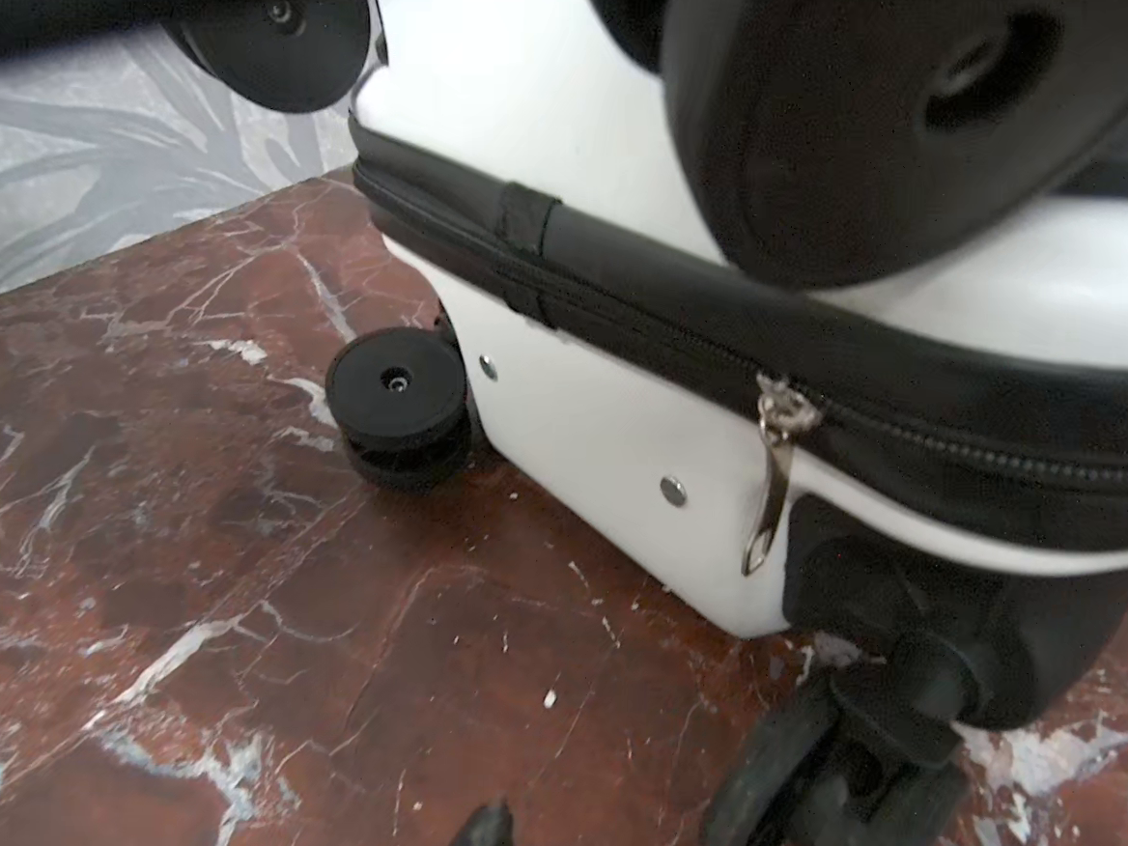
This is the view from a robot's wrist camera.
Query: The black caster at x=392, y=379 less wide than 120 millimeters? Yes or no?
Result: yes
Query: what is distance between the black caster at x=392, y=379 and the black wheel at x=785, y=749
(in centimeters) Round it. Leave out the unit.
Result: 23
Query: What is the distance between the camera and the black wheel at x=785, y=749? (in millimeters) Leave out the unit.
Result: 153
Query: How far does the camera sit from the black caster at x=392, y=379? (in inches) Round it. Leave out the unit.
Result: 12
